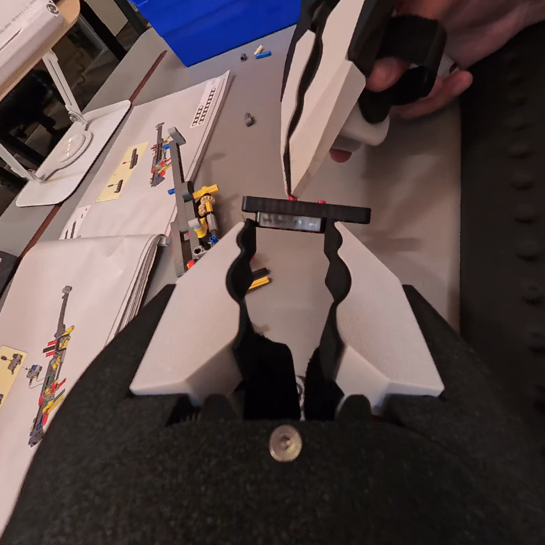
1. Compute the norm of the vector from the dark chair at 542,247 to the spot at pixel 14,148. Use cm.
223.2
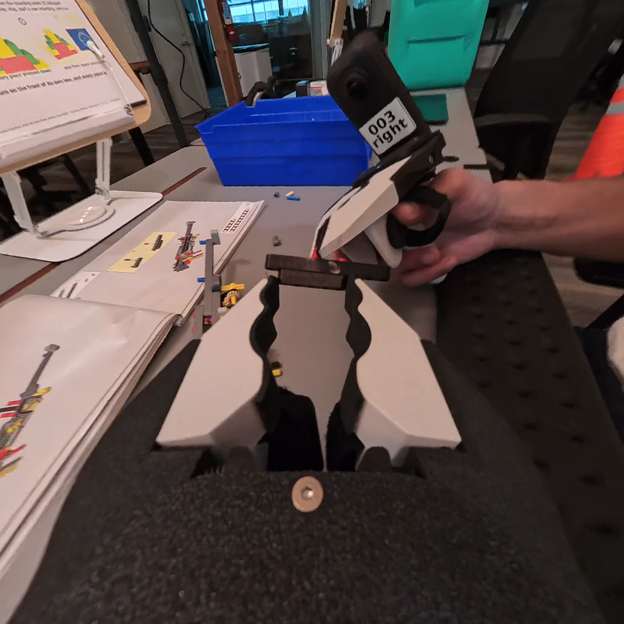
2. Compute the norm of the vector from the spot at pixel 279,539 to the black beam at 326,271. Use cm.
12.2
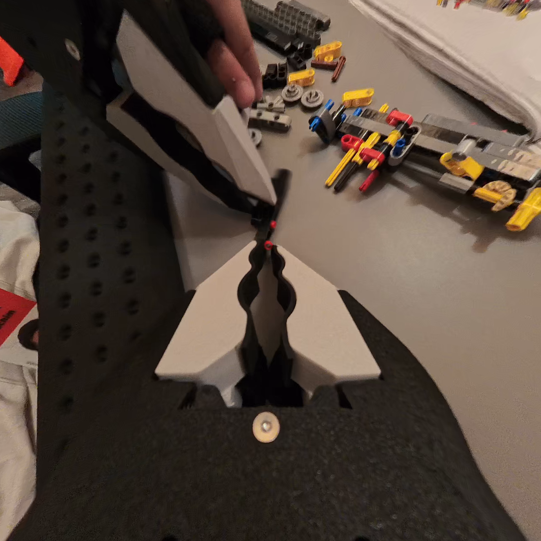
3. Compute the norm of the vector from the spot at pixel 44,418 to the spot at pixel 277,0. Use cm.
41.2
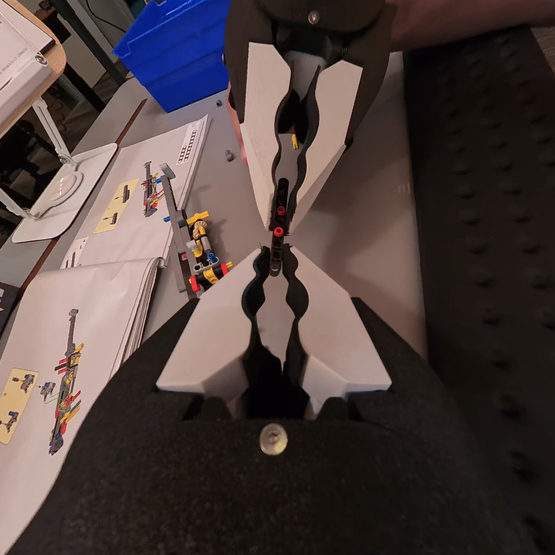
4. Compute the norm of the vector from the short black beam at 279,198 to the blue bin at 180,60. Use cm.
38.6
